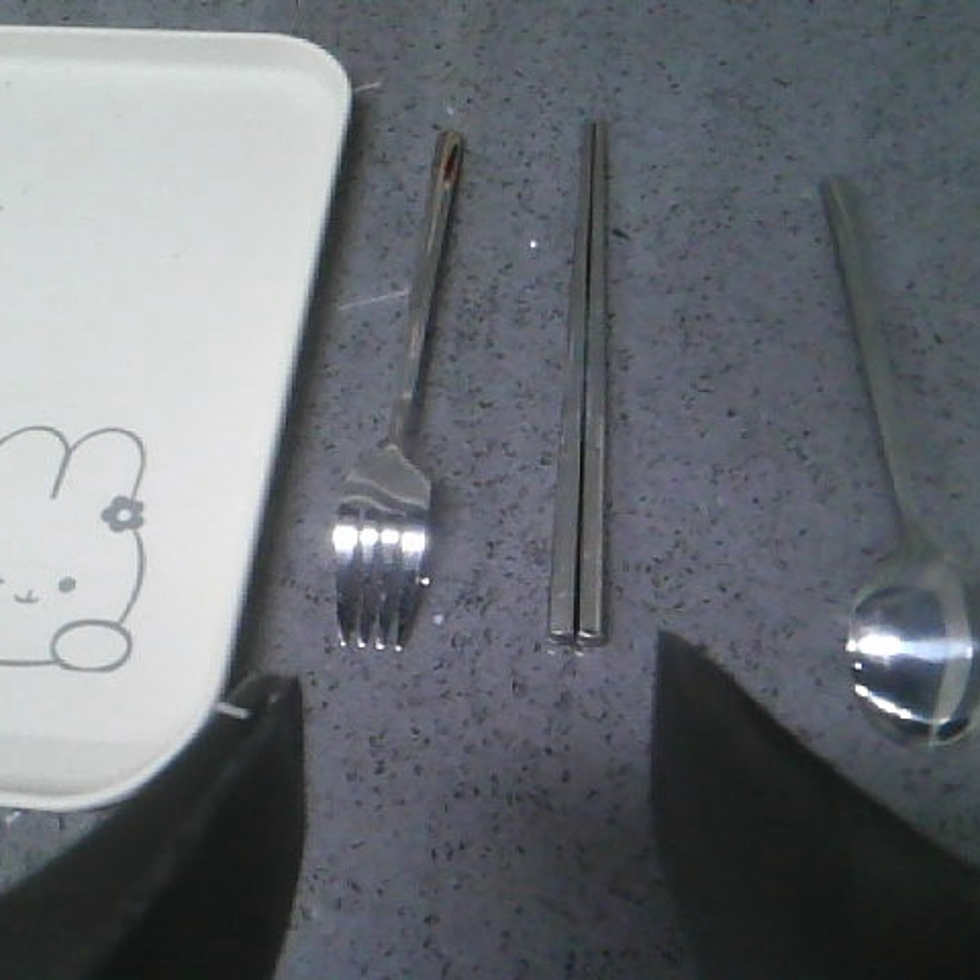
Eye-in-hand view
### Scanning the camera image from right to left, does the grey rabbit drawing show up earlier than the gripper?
No

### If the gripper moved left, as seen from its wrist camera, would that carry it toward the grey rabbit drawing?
Yes

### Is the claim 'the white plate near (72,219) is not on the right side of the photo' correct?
Yes

